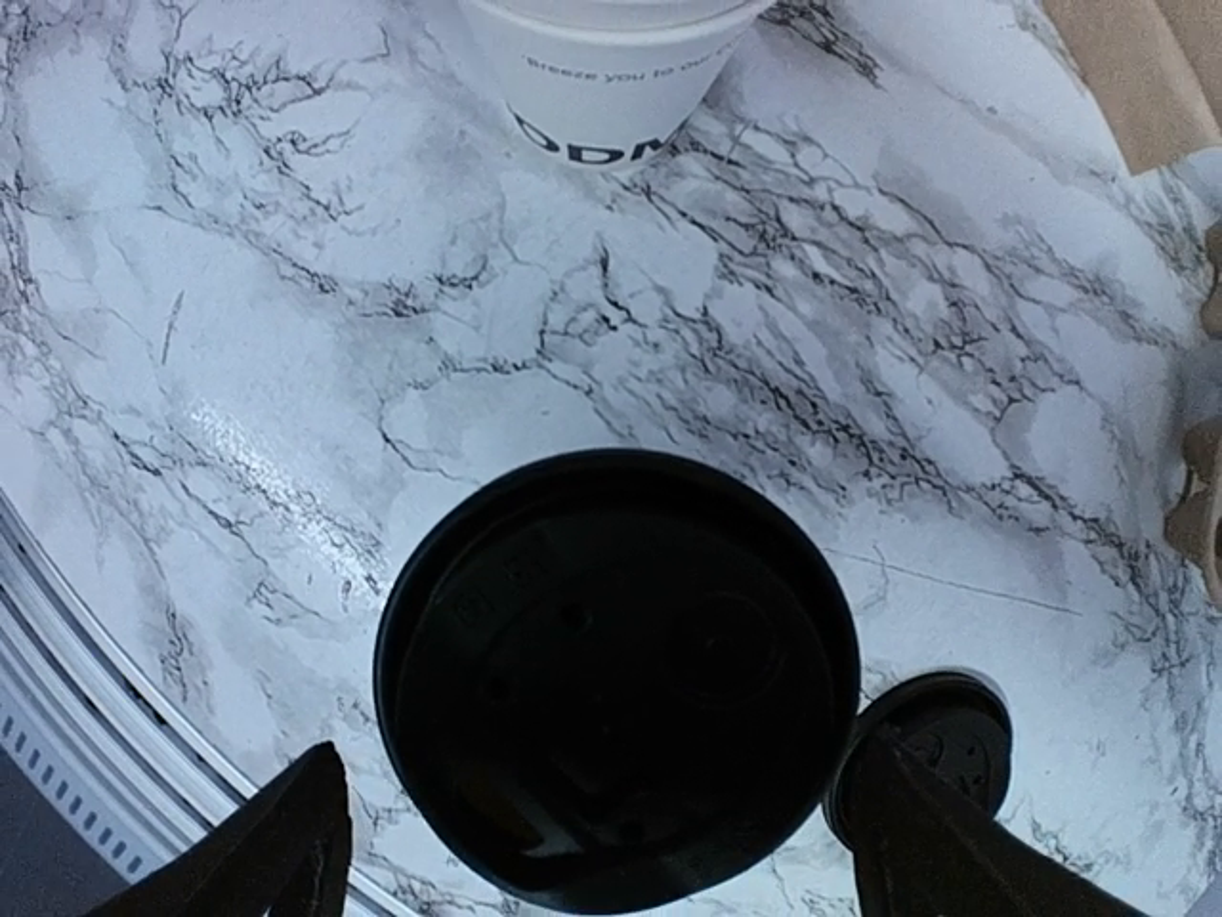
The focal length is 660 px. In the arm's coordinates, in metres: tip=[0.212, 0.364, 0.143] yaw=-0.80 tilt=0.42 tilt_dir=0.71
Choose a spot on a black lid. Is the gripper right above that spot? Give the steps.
Black lid: at (617, 673)
Spot straight below the gripper: (601, 771)
Offset right in the picture ≈ 0.002 m
Offset up in the picture ≈ 0.018 m
Picture right, in the arm's axes = (cos(yaw), sin(yaw)) = (cos(-0.80), sin(-0.80)) = (0.697, -0.717)
Picture up, in the arm's axes = (-sin(yaw), cos(yaw)) = (0.717, 0.697)
Move = offset right × picture right + offset up × picture up = 0.002 × (0.697, -0.717) + 0.018 × (0.717, 0.697) = (0.014, 0.011) m
New position = tip + move = (0.212, 0.364) + (0.014, 0.011) = (0.226, 0.375) m
Distance to move = √(0.014² + 0.011²) = 0.018 m
Lined up (within 0.02 m)? 0.018 < 0.02, so yes
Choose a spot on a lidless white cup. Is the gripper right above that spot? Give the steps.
Lidless white cup: at (600, 96)
Spot straight below the gripper: (601, 771)
Offset right in the picture ≈ 0.002 m
Offset up in the picture ≈ 0.136 m
Picture right, in the arm's axes = (cos(yaw), sin(yaw)) = (cos(-0.80), sin(-0.80)) = (0.697, -0.717)
Picture up, in the arm's axes = (-sin(yaw), cos(yaw)) = (0.717, 0.697)
Move = offset right × picture right + offset up × picture up = 0.002 × (0.697, -0.717) + 0.136 × (0.717, 0.697) = (0.099, 0.093) m
New position = tip + move = (0.212, 0.364) + (0.099, 0.093) = (0.311, 0.457) m
Distance to move = √(0.099² + 0.093²) = 0.136 m
Lined up (within 0.02 m)? 0.136 ≥ 0.02, so no
